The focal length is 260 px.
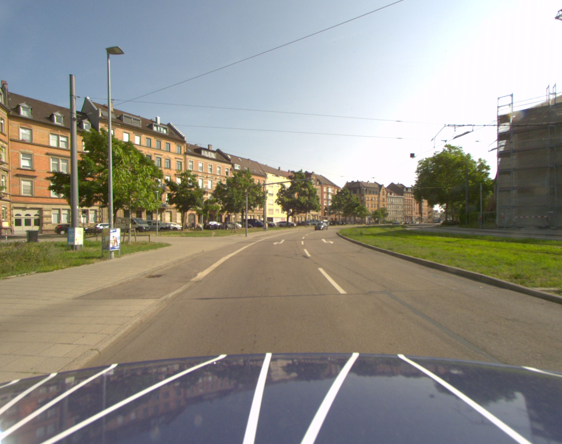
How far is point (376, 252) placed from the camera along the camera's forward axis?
1292 centimetres

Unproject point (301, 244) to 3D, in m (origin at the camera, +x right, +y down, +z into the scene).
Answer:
(1.36, 1.66, 18.74)

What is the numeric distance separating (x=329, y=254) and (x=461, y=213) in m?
38.8

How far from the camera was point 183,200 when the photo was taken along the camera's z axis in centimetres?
3498

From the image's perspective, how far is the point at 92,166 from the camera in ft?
82.3

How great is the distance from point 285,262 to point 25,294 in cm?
796

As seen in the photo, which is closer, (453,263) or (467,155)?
(453,263)

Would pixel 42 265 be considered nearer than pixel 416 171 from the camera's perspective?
Yes

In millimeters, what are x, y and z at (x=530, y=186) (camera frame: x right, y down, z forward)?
(26624, -3806, 29100)

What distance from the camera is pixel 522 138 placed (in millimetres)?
29437

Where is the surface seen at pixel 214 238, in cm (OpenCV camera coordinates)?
(-650, 159, 2415)

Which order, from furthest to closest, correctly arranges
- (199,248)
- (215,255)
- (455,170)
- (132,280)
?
1. (455,170)
2. (199,248)
3. (215,255)
4. (132,280)

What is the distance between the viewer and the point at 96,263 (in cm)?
949

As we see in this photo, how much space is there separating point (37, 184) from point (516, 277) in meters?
48.8

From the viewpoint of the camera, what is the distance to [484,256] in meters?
9.65

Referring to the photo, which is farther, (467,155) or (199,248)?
(467,155)

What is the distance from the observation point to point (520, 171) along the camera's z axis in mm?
28840

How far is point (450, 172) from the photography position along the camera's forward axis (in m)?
54.5

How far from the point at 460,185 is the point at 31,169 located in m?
74.1

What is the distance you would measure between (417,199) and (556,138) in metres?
32.7

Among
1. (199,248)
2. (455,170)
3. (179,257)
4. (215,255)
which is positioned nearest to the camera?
(179,257)

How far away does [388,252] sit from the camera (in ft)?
39.8

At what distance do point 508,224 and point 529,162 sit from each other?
704 centimetres
